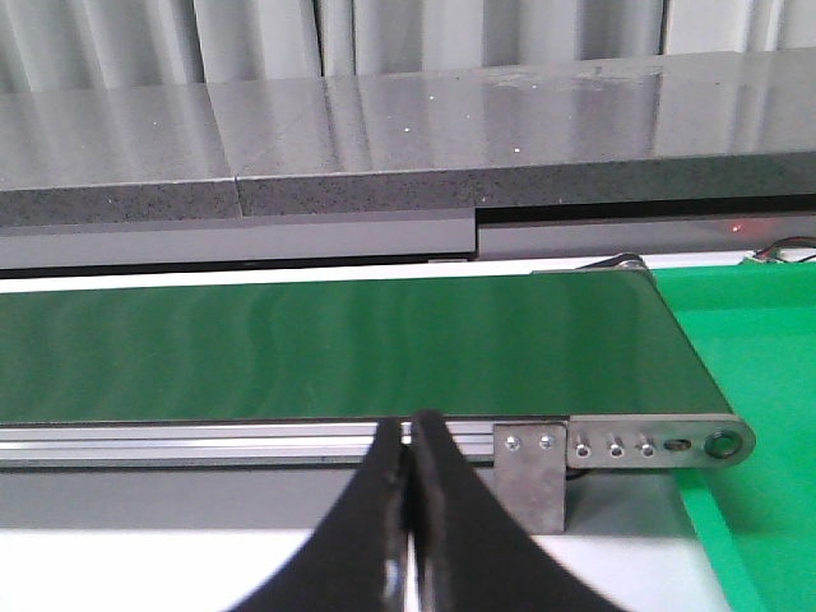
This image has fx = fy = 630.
(1) The bare metal bracket left of the gripper? Return a boolean.
Solution: False
(2) How much further along its pointing direction must the tool tip go to reach the level of the bare metal bracket? A rough figure will do. Tell me briefly.
Solution: Around 154 millimeters forward.
